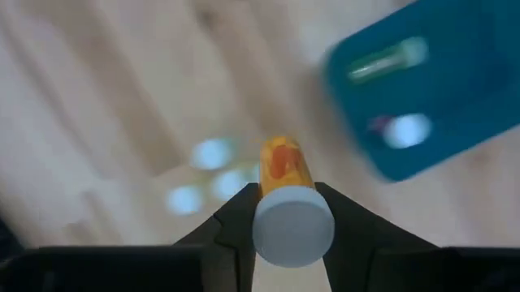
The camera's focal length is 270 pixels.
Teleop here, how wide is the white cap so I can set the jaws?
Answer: 24 mm
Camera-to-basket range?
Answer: 270 mm
